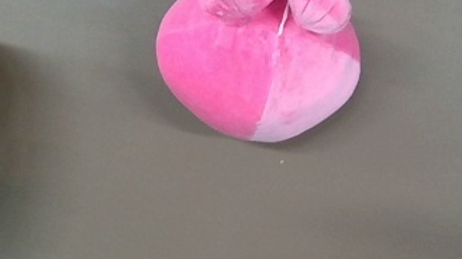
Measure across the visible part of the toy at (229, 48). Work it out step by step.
Real size ~ 18.4 cm
Edge pixels: (158, 38), (359, 67)
Apparent size = sqrt((359 - 158)**2 + (67 - 38)**2) = 203 px
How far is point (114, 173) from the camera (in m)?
0.59
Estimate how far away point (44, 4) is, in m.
0.56
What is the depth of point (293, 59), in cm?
44.8
